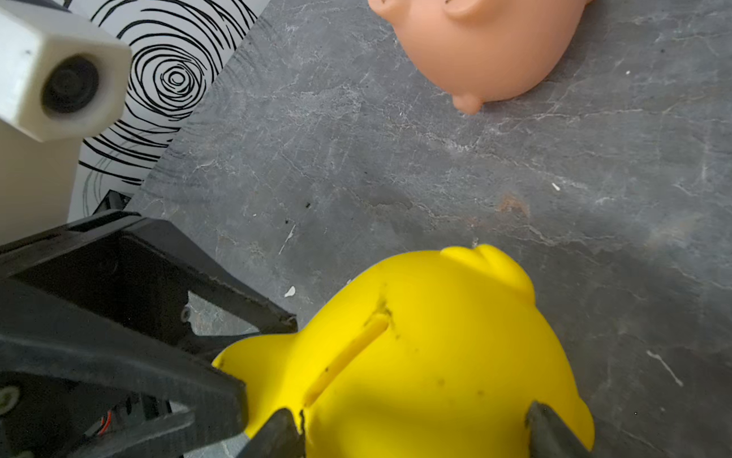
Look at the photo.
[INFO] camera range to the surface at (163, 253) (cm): 16
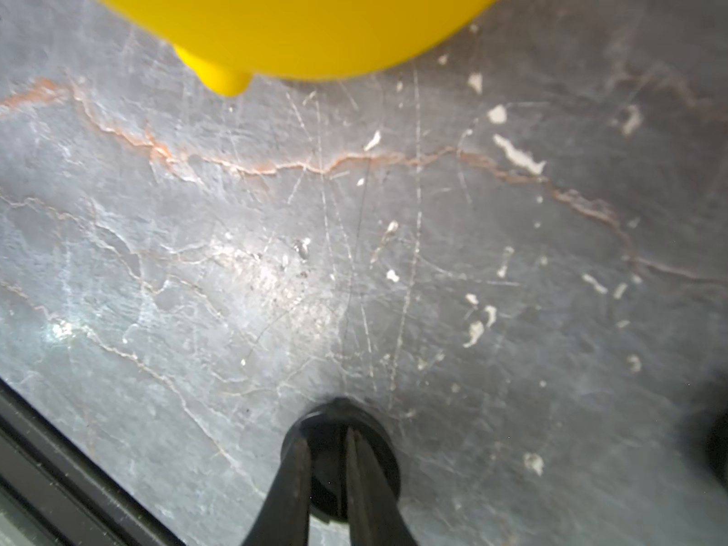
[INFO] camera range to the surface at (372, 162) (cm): 8
